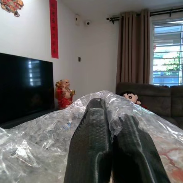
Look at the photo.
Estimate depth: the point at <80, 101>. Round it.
11 centimeters.
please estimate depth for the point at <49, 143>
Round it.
10 centimeters.
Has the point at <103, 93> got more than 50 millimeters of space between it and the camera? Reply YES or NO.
YES.
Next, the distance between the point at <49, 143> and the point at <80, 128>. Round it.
4 centimeters.
